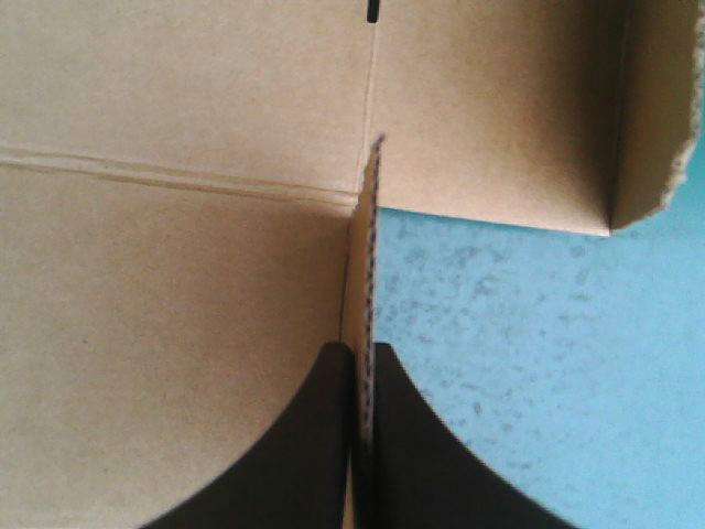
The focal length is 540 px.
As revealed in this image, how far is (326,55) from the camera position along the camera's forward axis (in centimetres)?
19.4

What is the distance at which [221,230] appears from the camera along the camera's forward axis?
18.6cm

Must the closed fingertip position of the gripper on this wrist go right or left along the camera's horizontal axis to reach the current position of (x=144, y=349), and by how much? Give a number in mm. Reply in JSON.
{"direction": "left", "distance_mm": 69}

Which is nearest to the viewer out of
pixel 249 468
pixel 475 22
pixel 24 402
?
pixel 249 468

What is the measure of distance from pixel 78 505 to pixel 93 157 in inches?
4.42

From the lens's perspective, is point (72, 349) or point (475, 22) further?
point (475, 22)

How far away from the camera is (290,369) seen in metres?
0.192

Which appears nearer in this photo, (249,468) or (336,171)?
(249,468)

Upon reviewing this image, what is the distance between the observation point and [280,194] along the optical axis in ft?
0.627

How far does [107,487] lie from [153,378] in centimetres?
3.8

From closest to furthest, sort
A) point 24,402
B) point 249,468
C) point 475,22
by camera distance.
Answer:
point 249,468 → point 24,402 → point 475,22

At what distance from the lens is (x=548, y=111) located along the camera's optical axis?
0.218 metres

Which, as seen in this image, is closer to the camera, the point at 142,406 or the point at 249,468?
the point at 249,468

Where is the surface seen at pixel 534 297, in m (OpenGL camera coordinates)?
(0.073, -0.023, -0.218)

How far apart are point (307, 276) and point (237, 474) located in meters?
0.124

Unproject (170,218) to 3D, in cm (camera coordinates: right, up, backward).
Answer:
(-6.0, 0.7, -18.1)

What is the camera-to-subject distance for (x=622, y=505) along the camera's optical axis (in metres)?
0.231

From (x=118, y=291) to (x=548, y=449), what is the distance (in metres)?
0.175

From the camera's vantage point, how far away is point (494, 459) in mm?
215

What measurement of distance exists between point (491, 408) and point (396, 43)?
5.68 inches

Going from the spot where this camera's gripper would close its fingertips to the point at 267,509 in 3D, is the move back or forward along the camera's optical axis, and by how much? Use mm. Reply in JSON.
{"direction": "back", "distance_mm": 61}

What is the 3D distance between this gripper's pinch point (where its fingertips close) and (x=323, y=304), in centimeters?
7.4

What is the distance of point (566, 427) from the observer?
0.223 meters

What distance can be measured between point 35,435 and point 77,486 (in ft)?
0.070

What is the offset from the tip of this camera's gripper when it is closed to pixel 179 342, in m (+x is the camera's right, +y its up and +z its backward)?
(-0.059, -0.003, -0.061)

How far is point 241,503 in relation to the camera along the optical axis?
63 millimetres

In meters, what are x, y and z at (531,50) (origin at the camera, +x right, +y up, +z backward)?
(0.071, 0.074, -0.216)
